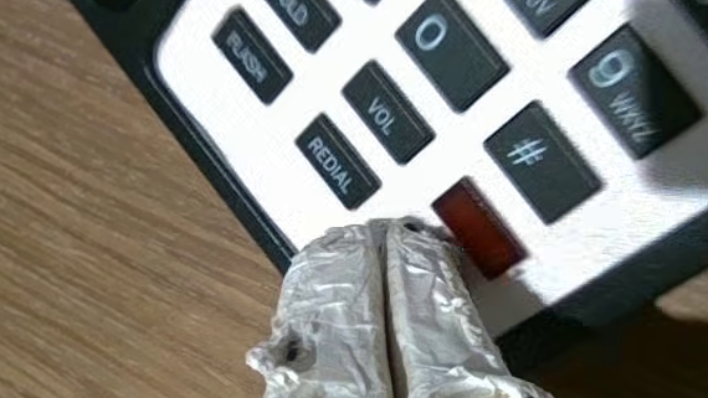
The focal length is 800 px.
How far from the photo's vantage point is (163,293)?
0.194 meters

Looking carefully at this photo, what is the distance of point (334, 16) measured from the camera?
0.401 feet

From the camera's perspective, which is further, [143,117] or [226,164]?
[143,117]

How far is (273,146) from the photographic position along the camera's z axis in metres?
0.136

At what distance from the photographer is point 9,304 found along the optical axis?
0.708ft

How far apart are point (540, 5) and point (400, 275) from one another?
4.2 cm

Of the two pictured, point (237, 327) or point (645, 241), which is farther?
point (237, 327)

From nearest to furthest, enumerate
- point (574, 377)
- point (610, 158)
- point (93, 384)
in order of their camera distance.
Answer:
point (610, 158), point (574, 377), point (93, 384)

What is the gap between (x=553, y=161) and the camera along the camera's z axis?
0.117 m

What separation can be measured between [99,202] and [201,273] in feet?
0.110

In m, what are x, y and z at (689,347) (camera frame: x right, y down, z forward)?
(0.059, 0.027, 0.142)

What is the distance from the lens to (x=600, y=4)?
0.107 m

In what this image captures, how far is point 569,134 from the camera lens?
0.376 ft

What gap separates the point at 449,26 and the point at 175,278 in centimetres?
10.4

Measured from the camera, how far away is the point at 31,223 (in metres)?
0.208

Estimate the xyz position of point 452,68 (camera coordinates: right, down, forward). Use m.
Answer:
(0.014, -0.018, 0.118)

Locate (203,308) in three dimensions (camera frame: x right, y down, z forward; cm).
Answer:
(-3.7, 2.7, 19.1)

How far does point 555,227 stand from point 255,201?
5.2cm

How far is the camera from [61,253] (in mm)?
206

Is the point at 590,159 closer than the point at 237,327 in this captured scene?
Yes

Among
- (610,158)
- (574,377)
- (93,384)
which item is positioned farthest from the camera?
(93,384)

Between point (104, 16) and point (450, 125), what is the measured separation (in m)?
0.065

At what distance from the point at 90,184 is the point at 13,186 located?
28mm
